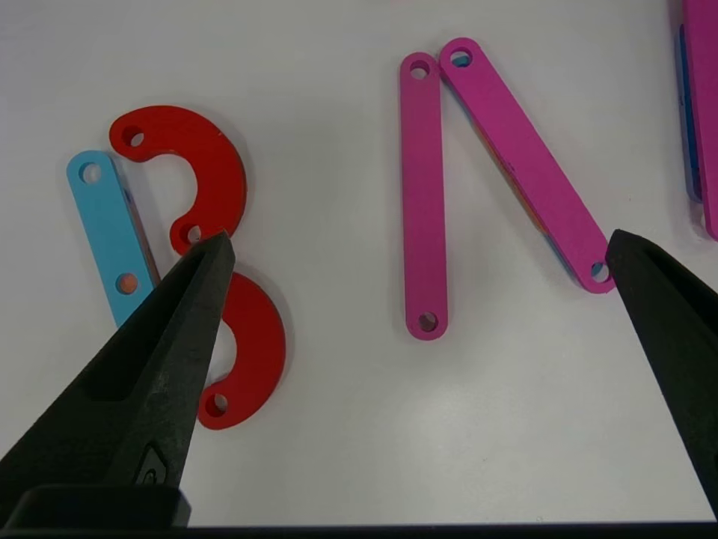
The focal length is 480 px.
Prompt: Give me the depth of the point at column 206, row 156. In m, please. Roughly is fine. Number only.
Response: 0.21

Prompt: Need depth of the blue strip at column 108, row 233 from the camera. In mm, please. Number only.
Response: 209

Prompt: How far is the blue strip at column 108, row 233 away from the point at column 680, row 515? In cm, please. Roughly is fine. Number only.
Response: 28

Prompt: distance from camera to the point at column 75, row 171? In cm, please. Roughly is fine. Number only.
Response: 21

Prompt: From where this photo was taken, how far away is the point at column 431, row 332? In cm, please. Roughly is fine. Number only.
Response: 21

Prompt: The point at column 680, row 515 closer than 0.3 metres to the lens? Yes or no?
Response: yes

